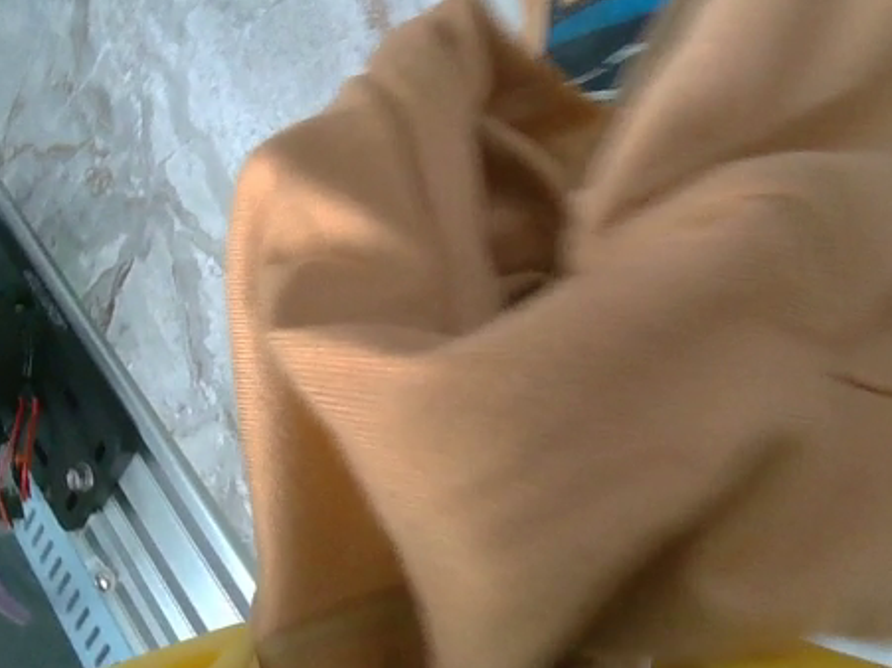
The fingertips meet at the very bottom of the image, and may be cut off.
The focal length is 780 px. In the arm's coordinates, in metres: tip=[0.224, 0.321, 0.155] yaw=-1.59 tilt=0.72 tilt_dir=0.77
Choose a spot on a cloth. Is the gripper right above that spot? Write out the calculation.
Cloth: at (699, 368)
Where the gripper would land: (470, 652)
Gap right in the image ≈ 0.030 m
Gap up in the image ≈ 0.033 m
Image right, in the arm's axes = (cos(yaw), sin(yaw)) = (cos(-1.59), sin(-1.59)) = (-0.019, -1.000)
Image up, in the arm's axes = (-sin(yaw), cos(yaw)) = (1.000, -0.019)
Move = gap right × image right + gap up × image up = 0.030 × (-0.019, -1.000) + 0.033 × (1.000, -0.019) = (0.032, -0.031) m
Goal = tip + move = (0.224, 0.321) + (0.032, -0.031) = (0.256, 0.290) m
Distance to move = √(0.032² + (-0.031)²) = 0.045 m
Lined up (within 0.02 m)? 0.045 ≥ 0.02, so no
